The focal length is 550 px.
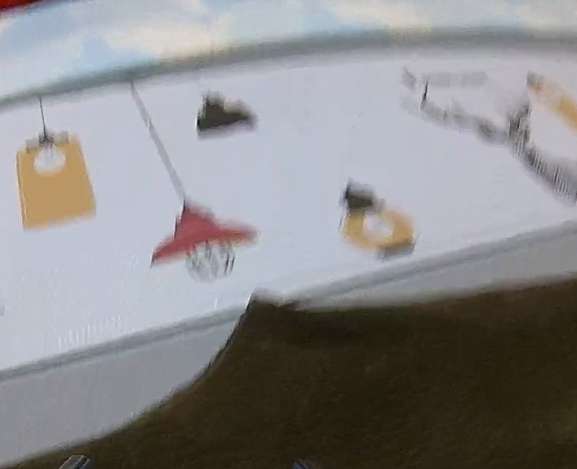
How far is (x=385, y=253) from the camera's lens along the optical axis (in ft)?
1.410

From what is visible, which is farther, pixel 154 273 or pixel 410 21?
pixel 410 21

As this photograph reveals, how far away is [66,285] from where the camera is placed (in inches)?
14.71

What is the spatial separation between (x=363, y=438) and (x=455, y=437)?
5.7 centimetres

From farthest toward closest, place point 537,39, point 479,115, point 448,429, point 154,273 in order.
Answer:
point 537,39 > point 479,115 > point 154,273 > point 448,429

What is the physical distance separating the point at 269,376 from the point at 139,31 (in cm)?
54.7

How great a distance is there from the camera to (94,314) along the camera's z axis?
0.357m

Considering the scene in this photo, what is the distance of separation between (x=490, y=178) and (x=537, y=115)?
0.197 m

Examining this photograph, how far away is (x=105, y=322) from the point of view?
13.89 inches

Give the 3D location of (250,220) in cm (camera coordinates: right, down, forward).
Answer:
(-3.0, -1.1, 44.0)

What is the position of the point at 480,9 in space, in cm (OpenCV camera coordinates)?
(35.5, -41.3, 89.5)

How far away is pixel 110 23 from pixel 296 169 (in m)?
0.399

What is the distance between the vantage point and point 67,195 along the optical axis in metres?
0.444

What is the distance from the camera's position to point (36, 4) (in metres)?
0.756

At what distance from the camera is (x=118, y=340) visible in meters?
0.344

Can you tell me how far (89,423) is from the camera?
0.297m

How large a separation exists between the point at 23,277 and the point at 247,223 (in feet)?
0.585

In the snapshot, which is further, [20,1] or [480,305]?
[20,1]

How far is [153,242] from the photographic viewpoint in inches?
16.23

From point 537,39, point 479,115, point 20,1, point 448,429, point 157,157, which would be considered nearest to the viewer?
point 448,429

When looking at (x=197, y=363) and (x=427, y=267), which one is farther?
(x=427, y=267)

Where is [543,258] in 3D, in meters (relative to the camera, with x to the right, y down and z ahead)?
(0.227, 0.012, 0.451)

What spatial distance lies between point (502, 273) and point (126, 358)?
30.1cm
